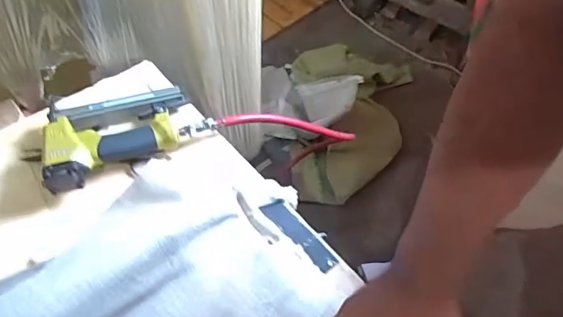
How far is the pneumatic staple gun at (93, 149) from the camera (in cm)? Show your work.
Opposite edges: (42, 164), (216, 121)
Actual size ~ 24.3 cm
Size in the image = sqrt((216 - 42)**2 + (164 - 121)**2) = 179 px
Focal length ~ 430 px
Distance = focal length * actual size / size in the image = 430 * 24.3 / 179 = 58.4 cm
